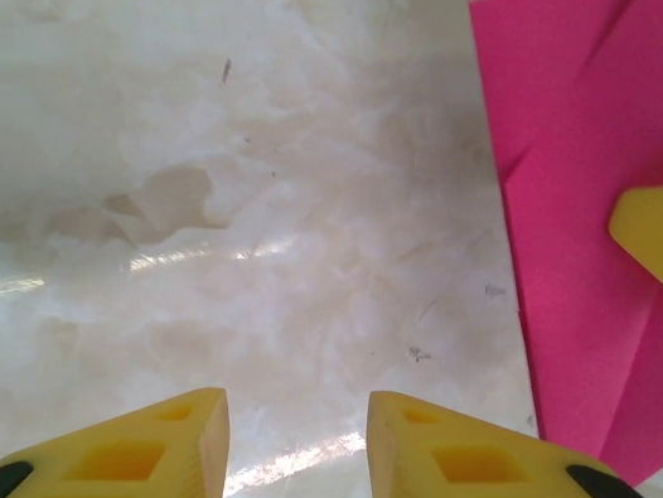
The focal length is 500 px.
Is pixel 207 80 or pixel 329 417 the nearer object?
pixel 207 80

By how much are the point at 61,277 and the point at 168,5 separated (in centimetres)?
10.8

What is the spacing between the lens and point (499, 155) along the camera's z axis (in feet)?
0.505

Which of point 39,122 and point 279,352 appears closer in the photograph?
point 39,122

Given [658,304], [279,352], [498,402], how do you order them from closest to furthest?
[658,304] → [279,352] → [498,402]

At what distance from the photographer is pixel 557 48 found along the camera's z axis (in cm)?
14.1

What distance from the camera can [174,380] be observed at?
182mm

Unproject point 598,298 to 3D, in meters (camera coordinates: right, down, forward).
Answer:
(0.079, 0.014, 0.152)

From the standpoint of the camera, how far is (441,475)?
64mm

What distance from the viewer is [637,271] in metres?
0.148

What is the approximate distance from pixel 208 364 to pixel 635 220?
14.7 cm

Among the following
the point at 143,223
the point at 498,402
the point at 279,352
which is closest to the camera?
the point at 143,223

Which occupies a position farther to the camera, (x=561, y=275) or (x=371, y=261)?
(x=371, y=261)

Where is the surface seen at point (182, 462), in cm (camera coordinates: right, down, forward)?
(-2.0, 2.8, 6.5)

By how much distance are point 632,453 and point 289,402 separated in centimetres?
11.8

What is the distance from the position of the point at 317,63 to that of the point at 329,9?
26 mm

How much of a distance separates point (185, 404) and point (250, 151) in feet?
0.427

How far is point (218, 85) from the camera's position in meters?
0.190

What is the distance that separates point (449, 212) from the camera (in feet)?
0.787

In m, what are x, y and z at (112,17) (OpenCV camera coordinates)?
(-0.080, -0.085, 0.172)

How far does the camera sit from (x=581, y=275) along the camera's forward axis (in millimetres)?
152

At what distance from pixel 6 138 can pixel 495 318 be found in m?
0.224

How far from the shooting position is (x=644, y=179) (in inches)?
5.58
